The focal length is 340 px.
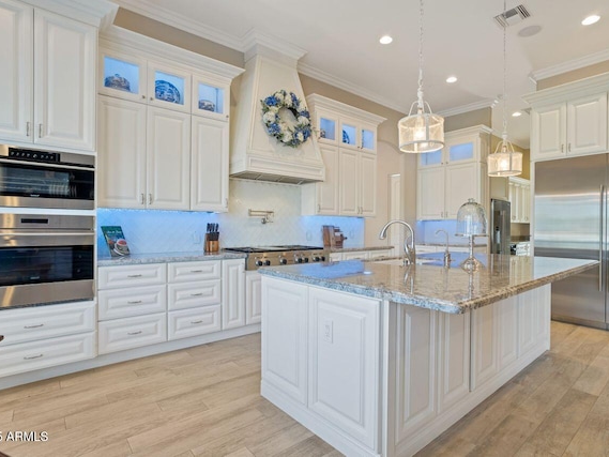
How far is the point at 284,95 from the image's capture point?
4.03m

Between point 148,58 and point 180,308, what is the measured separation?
2.40 meters

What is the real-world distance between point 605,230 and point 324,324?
152 inches

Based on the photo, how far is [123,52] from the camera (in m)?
3.14

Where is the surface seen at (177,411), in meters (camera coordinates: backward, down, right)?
(-2.23, 1.19, -0.83)

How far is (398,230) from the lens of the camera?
5890 millimetres

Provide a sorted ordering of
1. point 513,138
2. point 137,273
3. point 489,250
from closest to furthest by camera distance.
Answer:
1. point 137,273
2. point 489,250
3. point 513,138

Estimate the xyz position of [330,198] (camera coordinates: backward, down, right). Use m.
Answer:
(-4.73, -0.42, 0.36)

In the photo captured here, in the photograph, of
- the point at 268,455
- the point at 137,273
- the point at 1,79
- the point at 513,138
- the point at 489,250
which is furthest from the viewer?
the point at 513,138

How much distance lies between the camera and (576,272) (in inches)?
85.7

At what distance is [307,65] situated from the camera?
4.61 meters

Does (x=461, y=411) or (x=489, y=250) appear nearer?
(x=461, y=411)

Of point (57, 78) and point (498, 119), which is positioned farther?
point (498, 119)

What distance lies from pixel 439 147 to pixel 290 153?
6.82ft

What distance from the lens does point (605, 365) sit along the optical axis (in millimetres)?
2872

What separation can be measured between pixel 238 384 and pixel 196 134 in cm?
245

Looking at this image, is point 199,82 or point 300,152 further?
point 300,152

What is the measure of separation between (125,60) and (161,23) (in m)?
0.74

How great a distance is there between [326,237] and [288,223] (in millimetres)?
644

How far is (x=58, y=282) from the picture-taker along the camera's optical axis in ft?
8.74

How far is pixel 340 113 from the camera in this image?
478 centimetres

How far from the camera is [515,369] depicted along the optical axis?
2.67 m

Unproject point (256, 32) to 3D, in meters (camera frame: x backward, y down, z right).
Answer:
(-3.82, -2.19, -0.54)
